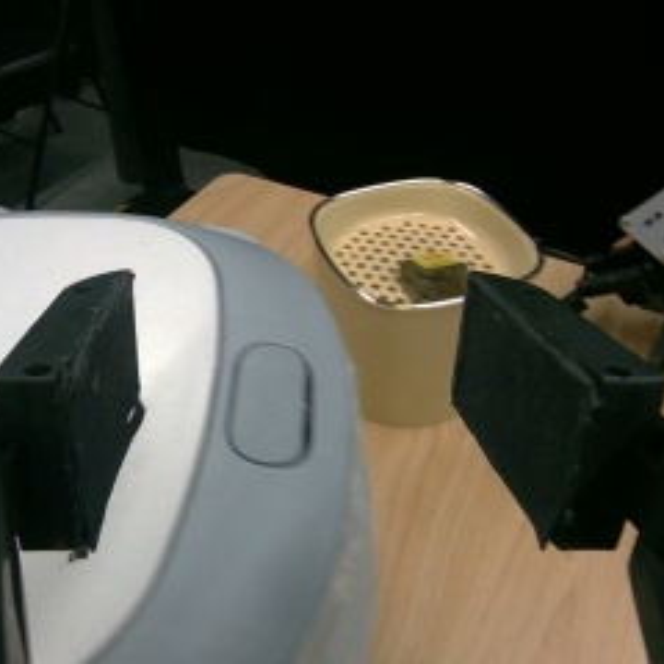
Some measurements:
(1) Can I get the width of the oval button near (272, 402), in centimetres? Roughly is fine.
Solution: Around 2 cm, I'd say.
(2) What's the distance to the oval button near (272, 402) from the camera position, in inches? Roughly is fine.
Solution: I'd say 6 in.
